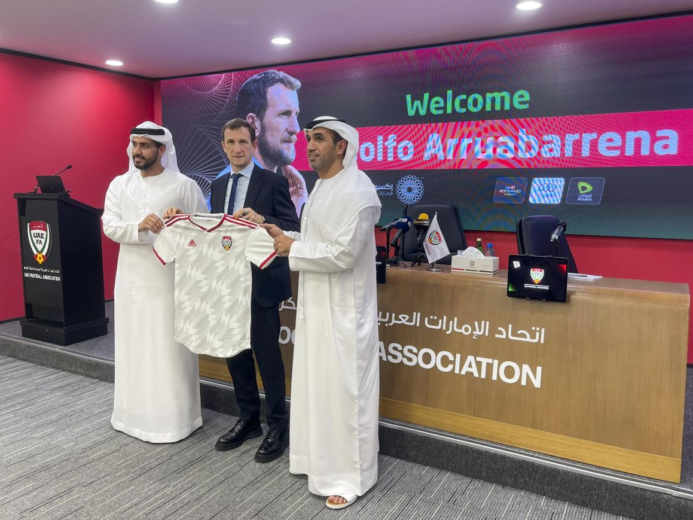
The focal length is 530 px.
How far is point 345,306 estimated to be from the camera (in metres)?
2.51

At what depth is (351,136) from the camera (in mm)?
2525

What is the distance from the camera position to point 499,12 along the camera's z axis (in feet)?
14.4

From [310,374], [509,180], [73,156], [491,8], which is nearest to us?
[310,374]

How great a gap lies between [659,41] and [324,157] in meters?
3.60

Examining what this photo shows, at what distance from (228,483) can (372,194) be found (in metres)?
1.63

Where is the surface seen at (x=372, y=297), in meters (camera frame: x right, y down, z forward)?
(0.13, 0.19, 2.60)

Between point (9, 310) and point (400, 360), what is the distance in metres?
4.87

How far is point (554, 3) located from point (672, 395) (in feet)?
10.4

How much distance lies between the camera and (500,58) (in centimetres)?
506

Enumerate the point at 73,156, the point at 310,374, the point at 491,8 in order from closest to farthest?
1. the point at 310,374
2. the point at 491,8
3. the point at 73,156

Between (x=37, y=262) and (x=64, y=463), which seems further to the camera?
(x=37, y=262)

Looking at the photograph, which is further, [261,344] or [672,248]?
[672,248]

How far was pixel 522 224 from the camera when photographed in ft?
12.1

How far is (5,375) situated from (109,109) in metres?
3.73

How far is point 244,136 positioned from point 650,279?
373cm

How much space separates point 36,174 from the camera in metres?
6.04

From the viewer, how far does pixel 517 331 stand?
2.76m

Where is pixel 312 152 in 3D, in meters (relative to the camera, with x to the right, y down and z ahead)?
(-0.17, -0.52, 2.56)

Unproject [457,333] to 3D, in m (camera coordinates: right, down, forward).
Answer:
(0.61, 0.41, 2.92)

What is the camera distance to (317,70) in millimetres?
6082

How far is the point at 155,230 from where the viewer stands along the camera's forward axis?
9.68 ft

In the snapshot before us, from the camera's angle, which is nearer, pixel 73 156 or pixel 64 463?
pixel 64 463
